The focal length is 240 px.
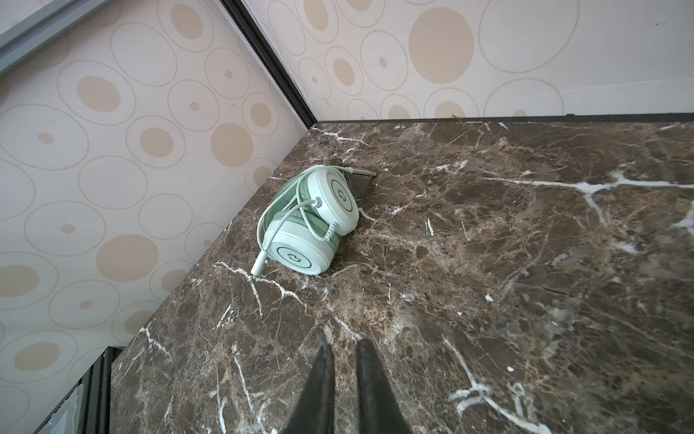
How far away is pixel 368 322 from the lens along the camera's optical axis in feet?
0.937

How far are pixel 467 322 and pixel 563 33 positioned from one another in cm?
32.8

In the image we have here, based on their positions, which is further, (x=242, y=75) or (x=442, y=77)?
(x=242, y=75)

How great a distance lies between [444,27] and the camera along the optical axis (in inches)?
13.89

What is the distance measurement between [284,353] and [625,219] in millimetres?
384

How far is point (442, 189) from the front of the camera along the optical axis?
33.9 centimetres

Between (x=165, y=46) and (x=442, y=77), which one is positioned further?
(x=165, y=46)

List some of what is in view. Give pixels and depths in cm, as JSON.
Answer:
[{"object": "mint-green headphones", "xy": [312, 221], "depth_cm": 30.8}]

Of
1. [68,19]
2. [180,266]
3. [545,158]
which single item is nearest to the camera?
[545,158]

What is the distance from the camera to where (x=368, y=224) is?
372 millimetres

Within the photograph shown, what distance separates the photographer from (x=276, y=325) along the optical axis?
35.0cm

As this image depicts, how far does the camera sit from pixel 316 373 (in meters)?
0.074

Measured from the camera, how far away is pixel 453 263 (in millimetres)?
274

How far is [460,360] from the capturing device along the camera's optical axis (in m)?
0.221

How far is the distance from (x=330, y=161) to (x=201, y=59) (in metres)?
0.372

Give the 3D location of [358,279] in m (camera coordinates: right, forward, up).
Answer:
(0.016, 0.325, -0.082)

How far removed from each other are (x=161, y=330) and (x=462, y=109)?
0.701m

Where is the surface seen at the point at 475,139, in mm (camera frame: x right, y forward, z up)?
(193, 363, 104)
